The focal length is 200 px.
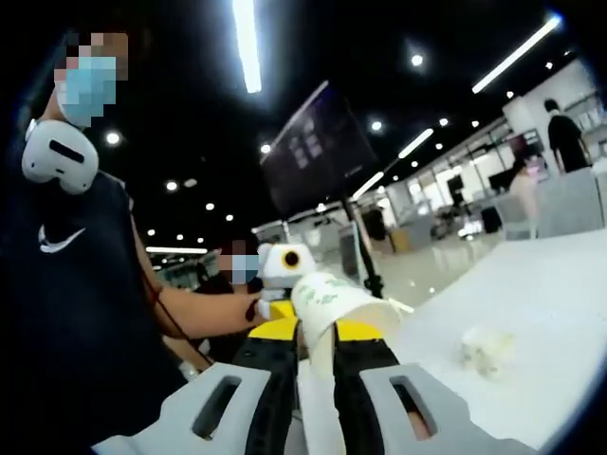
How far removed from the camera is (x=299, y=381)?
0.46 m

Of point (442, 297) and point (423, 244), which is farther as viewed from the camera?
point (423, 244)

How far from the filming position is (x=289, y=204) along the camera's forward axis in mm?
884

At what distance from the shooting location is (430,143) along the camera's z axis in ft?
14.75

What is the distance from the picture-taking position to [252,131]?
7.961 ft

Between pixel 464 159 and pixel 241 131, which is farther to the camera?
pixel 464 159

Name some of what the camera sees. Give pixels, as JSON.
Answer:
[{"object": "small cups", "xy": [488, 347]}, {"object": "table", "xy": [530, 294]}, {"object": "dark shirt", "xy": [85, 313]}]

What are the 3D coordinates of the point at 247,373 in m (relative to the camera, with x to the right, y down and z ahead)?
(-0.024, 0.052, 0.055)

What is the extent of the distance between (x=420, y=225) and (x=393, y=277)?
2.02 meters

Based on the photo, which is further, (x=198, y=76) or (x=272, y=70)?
(x=272, y=70)

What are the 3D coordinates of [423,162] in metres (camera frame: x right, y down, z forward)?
(3.011, -1.856, 4.705)

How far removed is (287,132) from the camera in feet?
2.49

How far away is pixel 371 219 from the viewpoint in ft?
18.21

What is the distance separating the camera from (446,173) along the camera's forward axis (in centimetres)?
430.7

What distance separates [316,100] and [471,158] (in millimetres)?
5382

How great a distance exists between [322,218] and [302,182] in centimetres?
549.5

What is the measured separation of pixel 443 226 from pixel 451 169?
1.54 metres

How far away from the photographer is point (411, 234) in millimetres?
4882
